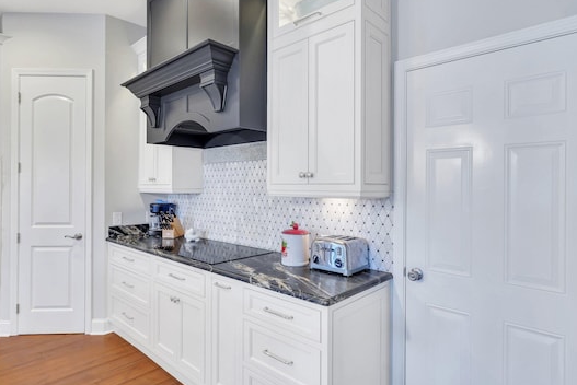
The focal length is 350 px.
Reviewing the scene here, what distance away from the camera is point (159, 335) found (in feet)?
8.61

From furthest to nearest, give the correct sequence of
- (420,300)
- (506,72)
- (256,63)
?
(256,63)
(420,300)
(506,72)

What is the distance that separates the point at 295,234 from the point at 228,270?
45 cm

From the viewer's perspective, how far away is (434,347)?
1818 millimetres

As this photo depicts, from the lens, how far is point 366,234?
6.81ft

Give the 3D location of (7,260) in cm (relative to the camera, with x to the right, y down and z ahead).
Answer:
(-257, 62, 324)

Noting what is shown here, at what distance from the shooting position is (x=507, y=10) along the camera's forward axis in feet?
5.09

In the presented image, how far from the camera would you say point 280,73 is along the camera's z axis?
2.07m

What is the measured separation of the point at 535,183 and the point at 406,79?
2.68 feet

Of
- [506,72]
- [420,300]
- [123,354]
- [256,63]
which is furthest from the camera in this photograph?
[123,354]

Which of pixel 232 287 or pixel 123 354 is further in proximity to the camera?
pixel 123 354

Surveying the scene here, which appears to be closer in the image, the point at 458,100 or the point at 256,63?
the point at 458,100

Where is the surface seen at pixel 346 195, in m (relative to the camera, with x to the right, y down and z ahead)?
(0.30, 0.01, 1.79)

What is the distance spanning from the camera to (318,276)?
6.34 feet

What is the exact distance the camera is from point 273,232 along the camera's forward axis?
261 cm

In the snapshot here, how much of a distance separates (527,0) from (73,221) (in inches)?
146

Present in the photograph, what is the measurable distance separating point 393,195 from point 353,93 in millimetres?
612

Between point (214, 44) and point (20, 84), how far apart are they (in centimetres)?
231

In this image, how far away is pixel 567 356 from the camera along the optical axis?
143cm

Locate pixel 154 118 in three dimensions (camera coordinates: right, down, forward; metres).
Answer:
(-1.08, -0.60, 2.82)

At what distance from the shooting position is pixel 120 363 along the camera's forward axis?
109 inches

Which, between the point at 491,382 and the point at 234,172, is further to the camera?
the point at 234,172

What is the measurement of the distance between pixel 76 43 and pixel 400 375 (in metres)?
3.79
